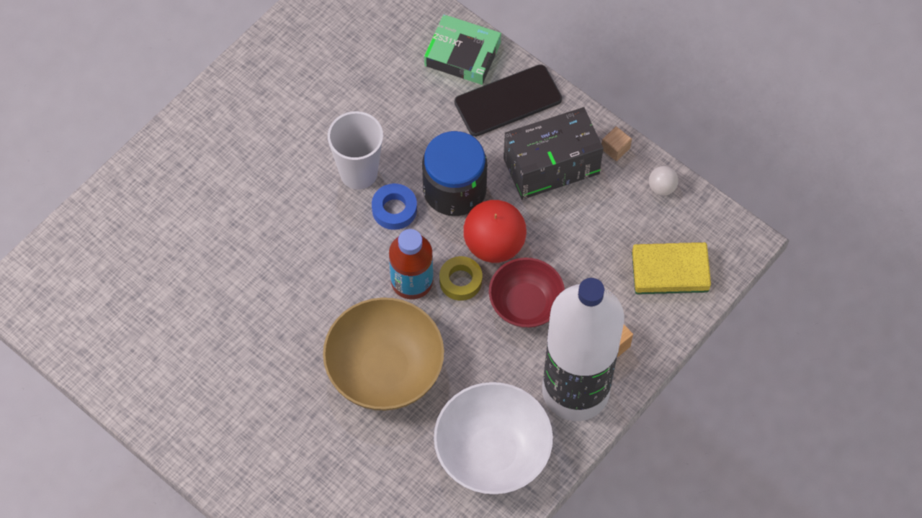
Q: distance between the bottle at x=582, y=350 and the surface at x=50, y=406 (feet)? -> about 4.0 feet
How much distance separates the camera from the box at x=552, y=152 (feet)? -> about 8.3 feet
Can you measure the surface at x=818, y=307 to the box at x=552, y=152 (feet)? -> about 2.8 feet
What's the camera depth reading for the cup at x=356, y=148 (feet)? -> about 8.5 feet
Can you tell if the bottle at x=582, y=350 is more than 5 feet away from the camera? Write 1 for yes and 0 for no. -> 1
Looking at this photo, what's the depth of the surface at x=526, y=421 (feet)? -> about 8.0 feet
